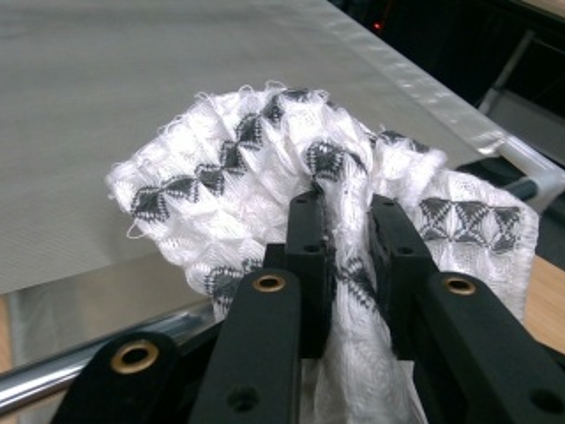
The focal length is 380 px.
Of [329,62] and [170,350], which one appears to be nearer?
[170,350]

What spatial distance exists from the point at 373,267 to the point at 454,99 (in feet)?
0.534

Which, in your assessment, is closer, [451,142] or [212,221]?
[212,221]

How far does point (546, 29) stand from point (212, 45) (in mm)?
1008

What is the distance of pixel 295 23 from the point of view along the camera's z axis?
0.265m

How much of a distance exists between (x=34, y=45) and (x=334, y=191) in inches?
7.08

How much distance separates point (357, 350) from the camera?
0.260ft

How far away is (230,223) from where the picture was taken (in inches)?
4.62

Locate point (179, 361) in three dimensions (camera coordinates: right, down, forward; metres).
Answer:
(-0.016, 0.024, 0.062)

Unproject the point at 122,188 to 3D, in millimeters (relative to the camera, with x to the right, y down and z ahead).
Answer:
(-47, -7, 117)

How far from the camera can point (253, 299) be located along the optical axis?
6.8 centimetres

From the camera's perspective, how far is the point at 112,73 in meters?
0.189

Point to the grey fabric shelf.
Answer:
[113,89]

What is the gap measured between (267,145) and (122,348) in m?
0.076

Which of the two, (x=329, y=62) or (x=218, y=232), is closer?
(x=218, y=232)

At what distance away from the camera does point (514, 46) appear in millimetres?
1355

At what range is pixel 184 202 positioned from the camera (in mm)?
117

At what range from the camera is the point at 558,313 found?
35.9 cm
